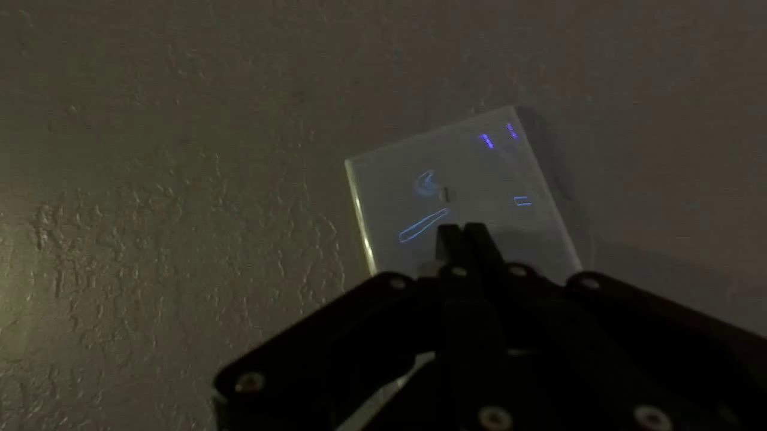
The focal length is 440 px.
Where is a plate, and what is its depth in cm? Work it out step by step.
Position in the image: (480, 179)
Edges: (364, 247), (566, 184)
Size in pixels = √((566 − 364)² + (247 − 184)²) = 212 px
Physical size ≈ 8.8 cm
Distance from the camera = focal length × physical size ÷ size in pixels = 440 × 8.8 ÷ 212 = 18.3 cm
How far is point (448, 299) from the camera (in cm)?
10.7
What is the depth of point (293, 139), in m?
0.22
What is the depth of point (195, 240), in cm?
21.2
